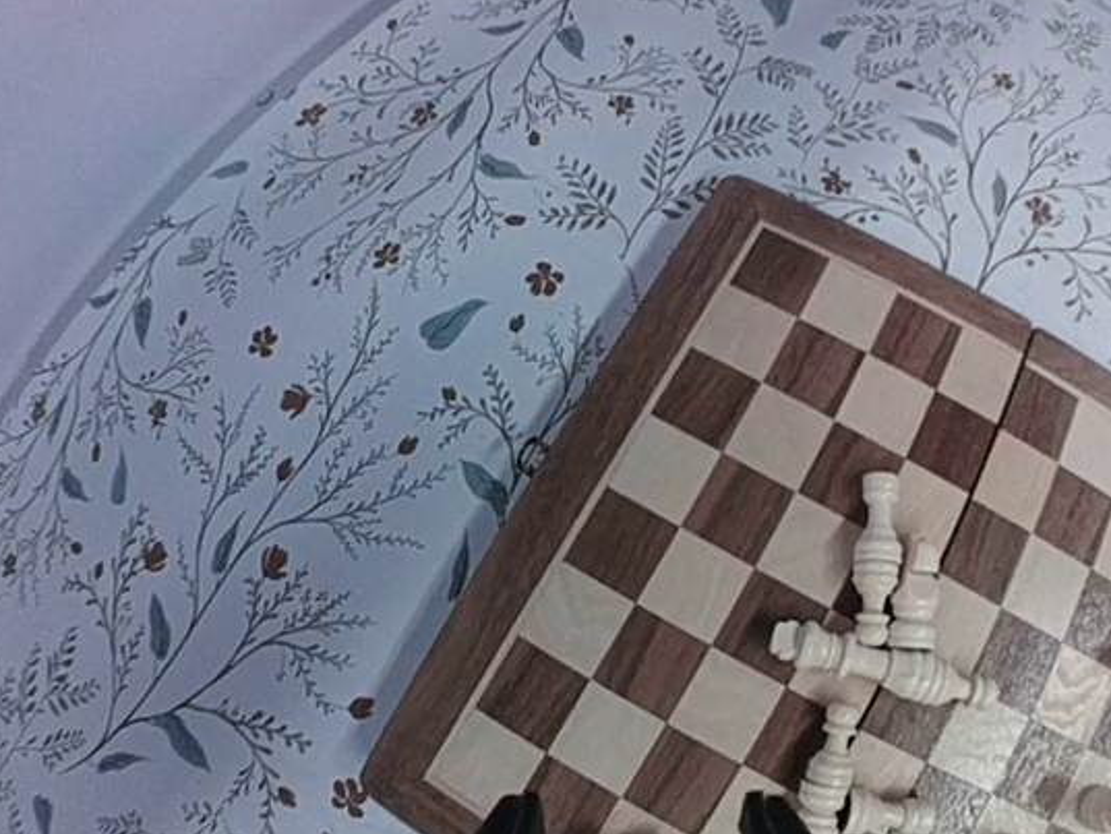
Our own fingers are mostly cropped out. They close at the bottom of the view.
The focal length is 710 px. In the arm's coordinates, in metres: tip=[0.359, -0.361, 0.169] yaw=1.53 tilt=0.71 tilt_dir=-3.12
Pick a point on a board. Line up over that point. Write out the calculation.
Board: pixel (598, 675)
Where the gripper would land: (667, 727)
Gap right in the image ≈ -0.024 m
Gap up in the image ≈ 0.018 m
Image right, in the arm's axes = (cos(yaw), sin(yaw)) = (cos(1.53), sin(1.53)) = (0.041, 0.999)
Image up, in the arm's axes = (-sin(yaw), cos(yaw)) = (-0.999, 0.041)
Move = gap right * image right + gap up * image up = -0.024 * (0.041, 0.999) + 0.018 * (-0.999, 0.041) = (-0.019, -0.023) m
New position = tip + move = (0.359, -0.361) + (-0.019, -0.023) = (0.340, -0.384) m
Length of the move = sqrt((-0.019)^2 + (-0.023)^2) = 0.030 m
Lined up before the move (within 0.02 m)? 0.030 >= 0.02, so no
